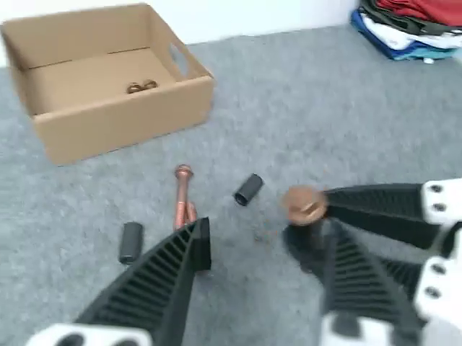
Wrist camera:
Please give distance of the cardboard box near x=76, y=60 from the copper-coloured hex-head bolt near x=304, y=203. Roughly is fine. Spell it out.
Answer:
Forty-three centimetres
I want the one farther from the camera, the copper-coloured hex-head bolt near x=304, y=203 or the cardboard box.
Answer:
The cardboard box
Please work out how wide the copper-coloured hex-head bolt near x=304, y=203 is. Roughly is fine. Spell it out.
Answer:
Two centimetres
